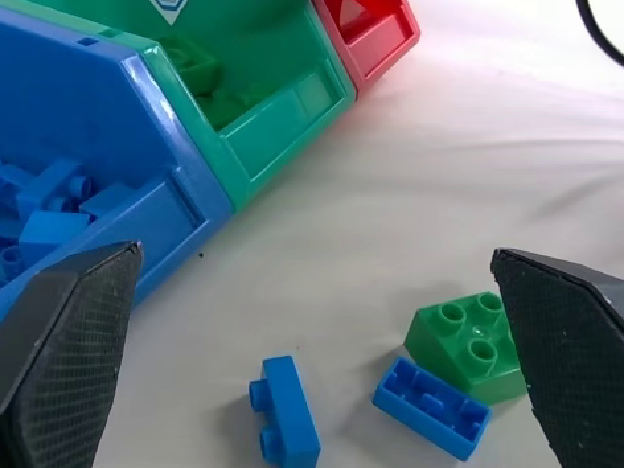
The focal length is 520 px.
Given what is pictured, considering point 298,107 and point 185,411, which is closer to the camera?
point 185,411

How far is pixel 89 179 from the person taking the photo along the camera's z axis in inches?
7.88

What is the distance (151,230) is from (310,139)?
0.099m

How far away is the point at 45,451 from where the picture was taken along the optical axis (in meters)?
0.060

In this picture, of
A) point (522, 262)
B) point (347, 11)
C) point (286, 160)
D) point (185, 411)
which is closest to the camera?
point (522, 262)

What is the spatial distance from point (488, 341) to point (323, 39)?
168mm

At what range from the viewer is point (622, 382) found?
2.68 inches

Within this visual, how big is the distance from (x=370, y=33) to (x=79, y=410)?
0.284 m

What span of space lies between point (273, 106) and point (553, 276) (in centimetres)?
16.0

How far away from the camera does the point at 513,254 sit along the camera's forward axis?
0.329 ft

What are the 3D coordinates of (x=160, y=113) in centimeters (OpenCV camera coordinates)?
(-5.1, -4.1, 17.4)

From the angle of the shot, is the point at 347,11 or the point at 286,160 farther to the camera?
the point at 347,11

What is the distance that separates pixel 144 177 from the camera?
189 mm

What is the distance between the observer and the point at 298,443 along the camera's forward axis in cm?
14.6

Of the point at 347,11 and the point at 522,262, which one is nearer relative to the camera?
the point at 522,262

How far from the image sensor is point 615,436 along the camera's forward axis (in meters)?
0.069

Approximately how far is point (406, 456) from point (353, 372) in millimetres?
33

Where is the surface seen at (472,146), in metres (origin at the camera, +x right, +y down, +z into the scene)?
(0.093, -0.051, 0.308)

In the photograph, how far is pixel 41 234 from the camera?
16.9 cm

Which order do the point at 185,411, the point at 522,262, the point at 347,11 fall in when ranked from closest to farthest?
1. the point at 522,262
2. the point at 185,411
3. the point at 347,11

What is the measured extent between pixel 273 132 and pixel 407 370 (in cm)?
11.0

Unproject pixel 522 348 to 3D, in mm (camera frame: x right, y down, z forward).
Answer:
(37, 20, 94)

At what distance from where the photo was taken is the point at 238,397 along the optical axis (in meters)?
0.167
